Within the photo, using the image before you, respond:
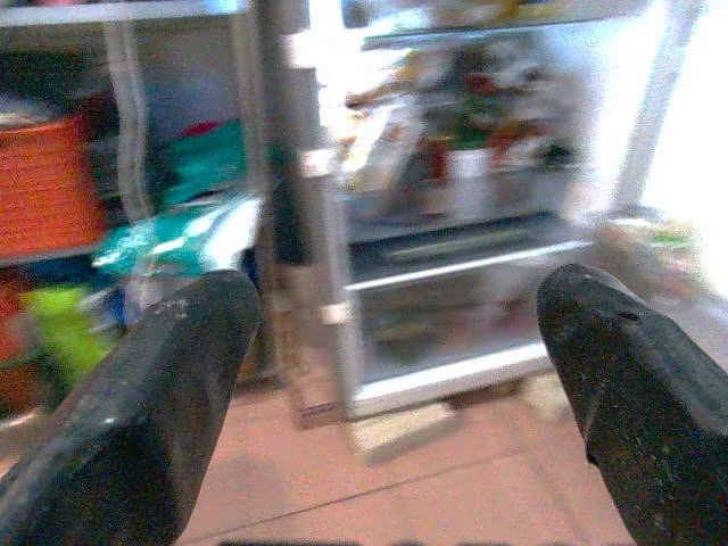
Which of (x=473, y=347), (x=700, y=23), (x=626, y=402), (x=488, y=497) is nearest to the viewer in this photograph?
(x=626, y=402)

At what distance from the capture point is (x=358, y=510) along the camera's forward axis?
81.2 cm

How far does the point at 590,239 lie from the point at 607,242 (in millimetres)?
41

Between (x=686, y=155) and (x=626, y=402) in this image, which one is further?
(x=686, y=155)

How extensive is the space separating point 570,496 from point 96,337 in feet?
2.980

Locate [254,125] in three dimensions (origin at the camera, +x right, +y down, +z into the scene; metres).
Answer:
(-0.185, -0.231, 0.734)

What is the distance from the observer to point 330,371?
2.780 ft

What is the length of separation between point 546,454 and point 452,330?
29.9 cm

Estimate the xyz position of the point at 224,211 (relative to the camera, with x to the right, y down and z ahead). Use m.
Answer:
(-0.246, -0.101, 0.779)

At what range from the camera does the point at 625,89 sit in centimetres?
72.2

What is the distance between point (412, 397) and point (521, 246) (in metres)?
0.356

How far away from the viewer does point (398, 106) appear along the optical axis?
2.446ft

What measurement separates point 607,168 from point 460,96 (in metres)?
0.291

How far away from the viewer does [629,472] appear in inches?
2.69

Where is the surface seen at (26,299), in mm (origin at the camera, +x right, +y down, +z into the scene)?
(-603, 52, 802)

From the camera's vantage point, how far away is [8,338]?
0.796m

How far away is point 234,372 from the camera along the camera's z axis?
9.0 centimetres

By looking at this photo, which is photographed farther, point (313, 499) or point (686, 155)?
point (313, 499)

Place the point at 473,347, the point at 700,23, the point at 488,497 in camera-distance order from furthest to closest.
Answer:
the point at 473,347 → the point at 488,497 → the point at 700,23

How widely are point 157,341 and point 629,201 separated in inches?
32.39

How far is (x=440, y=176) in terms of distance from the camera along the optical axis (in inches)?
32.93

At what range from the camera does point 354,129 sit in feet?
2.624

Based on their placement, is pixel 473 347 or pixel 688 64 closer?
pixel 688 64
